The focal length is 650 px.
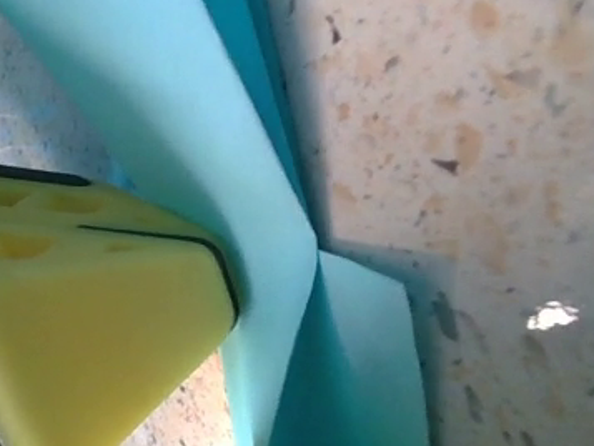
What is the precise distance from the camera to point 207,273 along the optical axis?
9.5 cm

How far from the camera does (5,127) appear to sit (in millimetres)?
225

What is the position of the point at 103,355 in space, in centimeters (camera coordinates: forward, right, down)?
(8.5, -2.6, 1.8)

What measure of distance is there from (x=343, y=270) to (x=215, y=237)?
0.03m

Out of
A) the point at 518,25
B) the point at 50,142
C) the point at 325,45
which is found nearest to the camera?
the point at 518,25

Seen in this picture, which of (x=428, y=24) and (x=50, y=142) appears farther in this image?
(x=50, y=142)

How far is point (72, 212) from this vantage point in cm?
10.6

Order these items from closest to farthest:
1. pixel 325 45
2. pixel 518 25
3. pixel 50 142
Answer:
pixel 518 25 → pixel 325 45 → pixel 50 142

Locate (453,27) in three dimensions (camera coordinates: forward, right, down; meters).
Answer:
(0.062, 0.014, -0.018)

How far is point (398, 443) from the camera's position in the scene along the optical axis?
80mm

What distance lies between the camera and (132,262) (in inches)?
3.45

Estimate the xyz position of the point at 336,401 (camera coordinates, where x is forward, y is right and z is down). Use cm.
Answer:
(8.9, 0.5, 2.4)

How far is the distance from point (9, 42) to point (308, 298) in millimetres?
157

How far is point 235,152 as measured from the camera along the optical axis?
0.09m

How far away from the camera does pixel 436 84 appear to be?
6.5cm

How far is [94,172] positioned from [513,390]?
0.12 meters

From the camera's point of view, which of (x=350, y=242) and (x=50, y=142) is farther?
(x=50, y=142)

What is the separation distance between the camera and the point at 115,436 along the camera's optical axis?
87 millimetres

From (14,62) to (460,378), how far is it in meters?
0.18

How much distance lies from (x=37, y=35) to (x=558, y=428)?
10.2 centimetres

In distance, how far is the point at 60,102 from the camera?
16.7 cm
